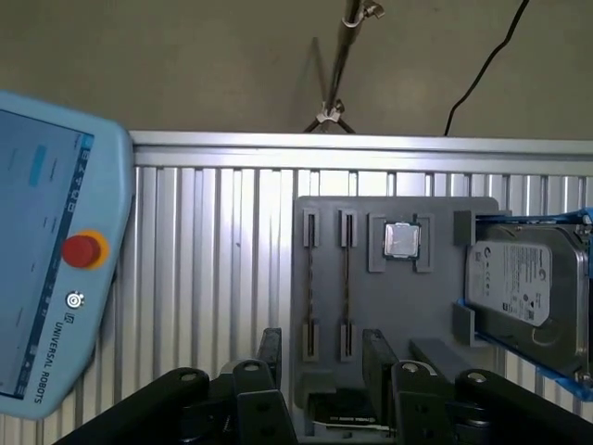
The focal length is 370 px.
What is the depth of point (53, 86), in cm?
117.2
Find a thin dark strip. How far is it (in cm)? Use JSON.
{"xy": [311, 287], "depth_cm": 36.5}
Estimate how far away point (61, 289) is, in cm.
33.9
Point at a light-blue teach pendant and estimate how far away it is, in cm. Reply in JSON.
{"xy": [47, 269], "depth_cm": 34.4}
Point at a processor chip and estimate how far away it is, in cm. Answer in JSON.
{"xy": [402, 239], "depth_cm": 35.5}
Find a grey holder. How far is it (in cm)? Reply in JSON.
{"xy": [324, 209], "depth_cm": 36.5}
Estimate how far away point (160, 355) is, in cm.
37.3
